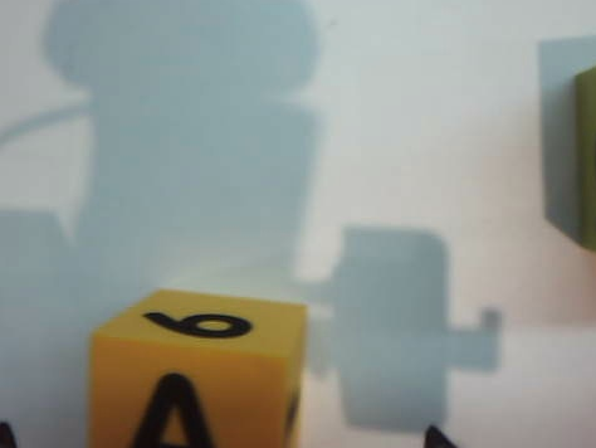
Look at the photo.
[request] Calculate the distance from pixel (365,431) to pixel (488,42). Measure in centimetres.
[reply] My estimate is 12.6 centimetres.
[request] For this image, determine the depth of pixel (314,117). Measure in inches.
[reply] 7.0 inches or so.
